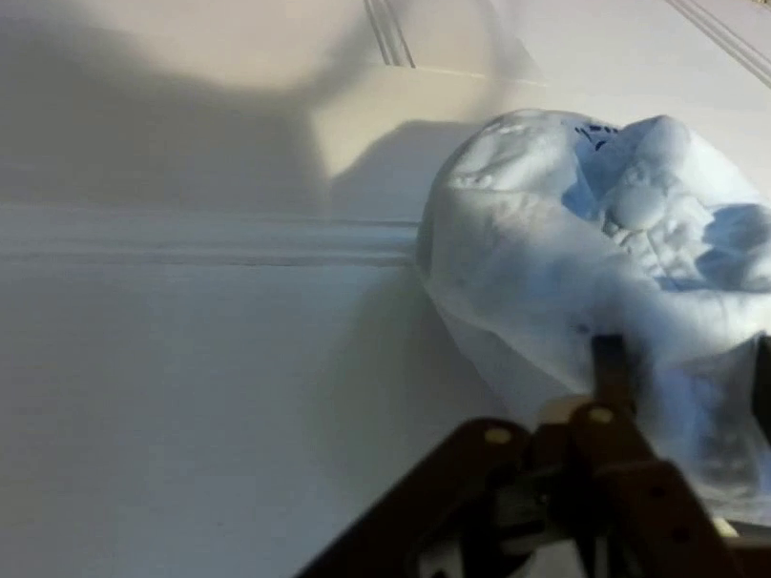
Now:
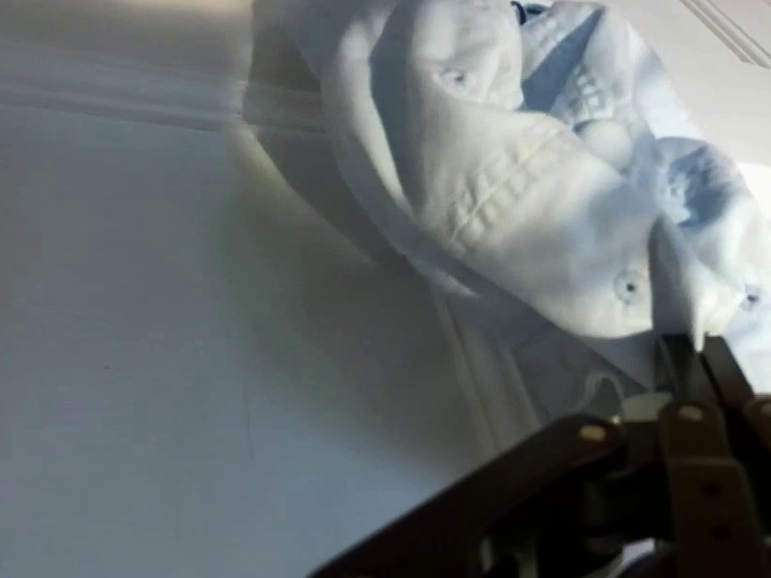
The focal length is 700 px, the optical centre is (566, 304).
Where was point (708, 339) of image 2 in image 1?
moved
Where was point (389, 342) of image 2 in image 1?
hidden
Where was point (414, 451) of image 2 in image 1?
out of view
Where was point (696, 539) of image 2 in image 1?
on the gripper
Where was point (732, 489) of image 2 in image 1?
on the gripper
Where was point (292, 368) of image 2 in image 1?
hidden
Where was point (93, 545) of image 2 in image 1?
out of view
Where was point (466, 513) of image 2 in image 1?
on the gripper
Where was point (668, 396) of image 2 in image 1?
on the gripper
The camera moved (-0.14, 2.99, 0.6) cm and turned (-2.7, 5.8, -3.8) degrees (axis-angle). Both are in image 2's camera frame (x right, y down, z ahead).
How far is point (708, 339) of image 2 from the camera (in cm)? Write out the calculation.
In image 1: it moved, so can't triangulate
Depth ~ 15.9 cm
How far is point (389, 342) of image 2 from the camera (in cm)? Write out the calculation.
In image 1: hidden, so can't triangulate
Depth ~ 23.2 cm
